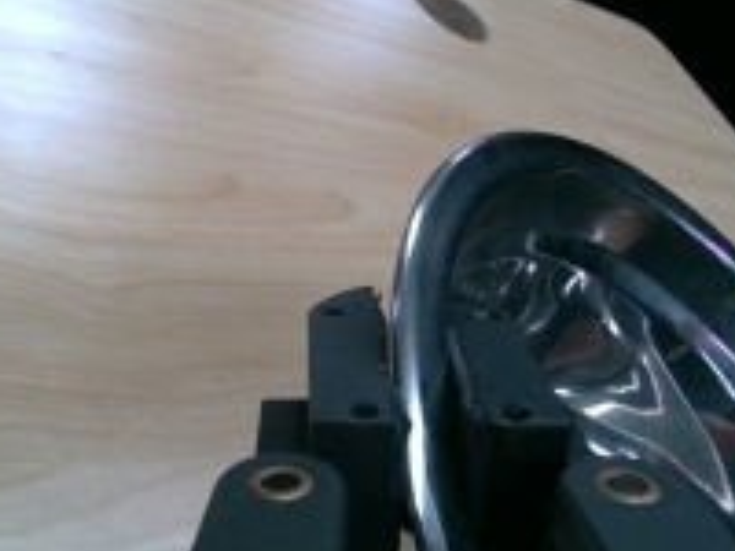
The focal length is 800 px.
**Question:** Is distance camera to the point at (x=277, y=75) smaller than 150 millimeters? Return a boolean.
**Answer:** False

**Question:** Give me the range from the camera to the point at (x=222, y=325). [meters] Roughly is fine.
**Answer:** Approximately 0.21 meters.

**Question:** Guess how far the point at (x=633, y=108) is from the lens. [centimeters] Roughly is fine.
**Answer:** Looks like 49 centimeters.

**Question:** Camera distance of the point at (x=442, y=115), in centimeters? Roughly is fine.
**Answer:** 36 centimeters, roughly.

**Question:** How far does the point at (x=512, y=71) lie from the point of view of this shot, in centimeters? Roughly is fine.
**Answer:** 43 centimeters.

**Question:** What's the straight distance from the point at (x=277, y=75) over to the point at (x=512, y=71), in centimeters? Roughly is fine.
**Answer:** ~17 centimeters

